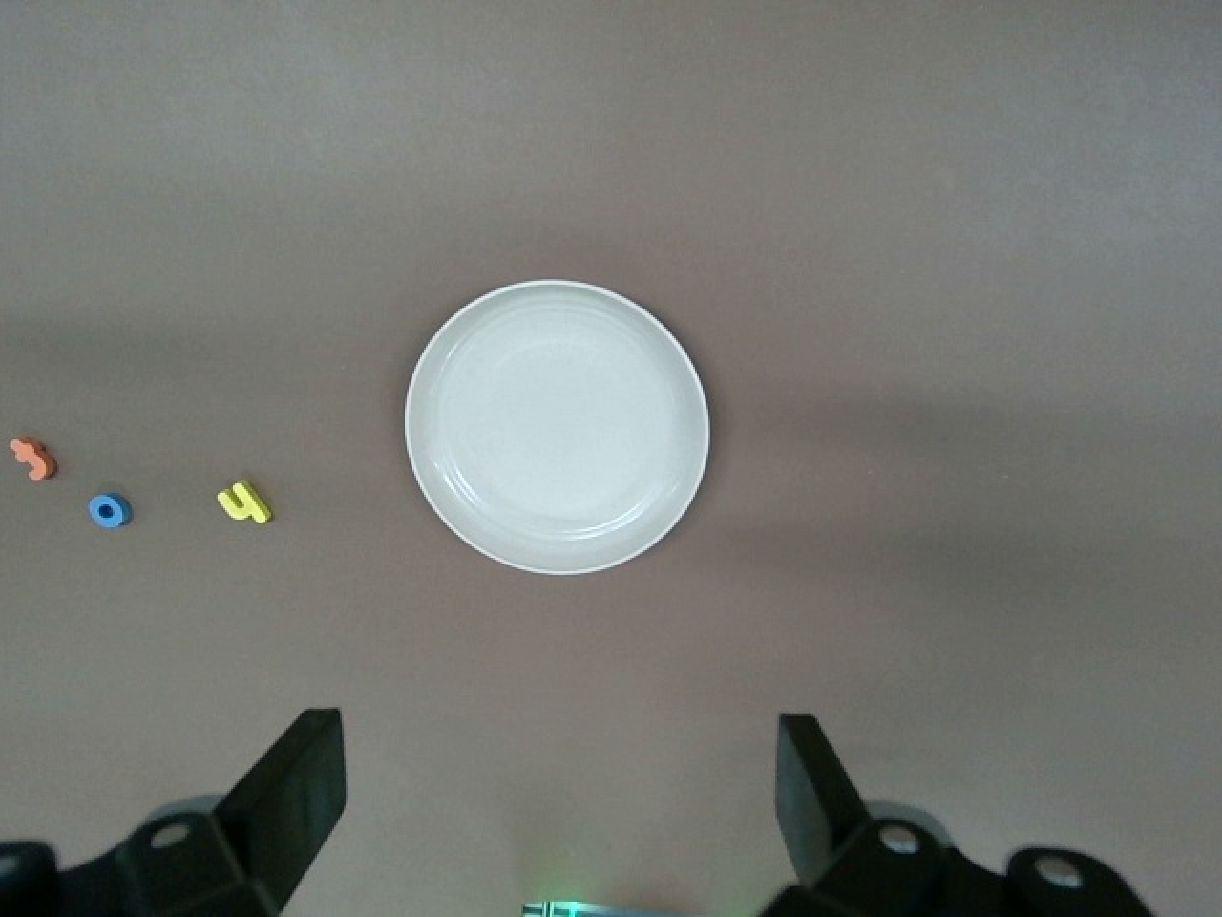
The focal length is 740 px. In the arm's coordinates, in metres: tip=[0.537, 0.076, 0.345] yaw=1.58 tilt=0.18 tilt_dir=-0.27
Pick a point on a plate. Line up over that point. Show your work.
Plate: pixel (558, 409)
Where the gripper would land: (619, 404)
Error right in the image ≈ -0.042 m
Error up in the image ≈ -0.004 m
Image right, in the arm's axes = (cos(yaw), sin(yaw)) = (cos(1.58), sin(1.58)) = (-0.009, 1.000)
Image up, in the arm's axes = (-sin(yaw), cos(yaw)) = (-1.000, -0.009)
Move = error right × image right + error up × image up = -0.042 × (-0.009, 1.000) + (-0.004) × (-1.000, -0.009) = (0.004, -0.042) m
New position = tip + move = (0.537, 0.076) + (0.004, -0.042) = (0.541, 0.034) m
Length of the move = √(0.004² + (-0.042)²) = 0.042 m
Lined up before the move (within 0.02 m)? 0.042 ≥ 0.02, so no
